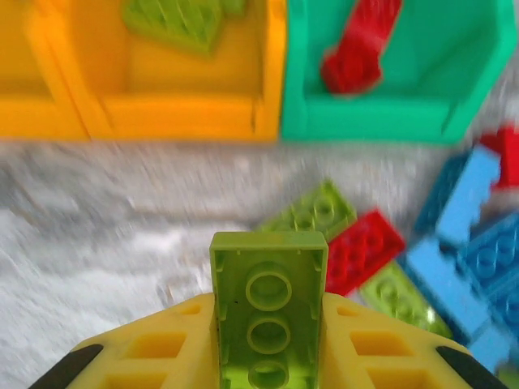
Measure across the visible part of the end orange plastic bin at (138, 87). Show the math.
True size ≈ 12.1 cm
Edge pixels: (59, 70), (283, 70)
Size in the image = 283 − 59 = 224 px
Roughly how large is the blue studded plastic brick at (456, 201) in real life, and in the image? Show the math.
True size ≈ 6.8 cm
Edge pixels: (439, 236), (484, 147)
Size in the image = √((484 − 439)² + (236 − 147)²) = 100 px
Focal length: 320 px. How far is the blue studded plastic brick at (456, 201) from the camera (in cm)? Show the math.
Depth = focal length × true size ÷ size in the image = 320 × 6.8 ÷ 100 = 21.8 cm
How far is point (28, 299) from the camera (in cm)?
21.9
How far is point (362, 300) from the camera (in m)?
0.224
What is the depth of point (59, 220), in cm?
22.6
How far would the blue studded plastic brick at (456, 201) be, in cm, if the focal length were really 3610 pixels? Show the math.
Depth = focal length × true size ÷ size in the image = 3610 × 6.8 ÷ 100 = 245.5 cm
